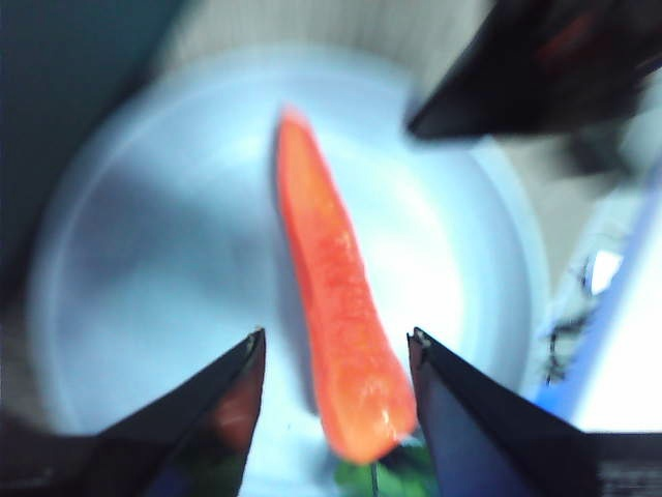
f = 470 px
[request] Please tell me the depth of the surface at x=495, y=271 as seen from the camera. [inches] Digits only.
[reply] 9.5
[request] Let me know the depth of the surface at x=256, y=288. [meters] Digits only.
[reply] 0.221
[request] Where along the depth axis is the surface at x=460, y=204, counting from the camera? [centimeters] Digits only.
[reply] 24.2
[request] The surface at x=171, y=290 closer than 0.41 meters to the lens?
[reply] Yes.
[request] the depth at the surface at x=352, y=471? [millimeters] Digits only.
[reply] 216
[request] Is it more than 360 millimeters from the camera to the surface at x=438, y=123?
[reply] No.
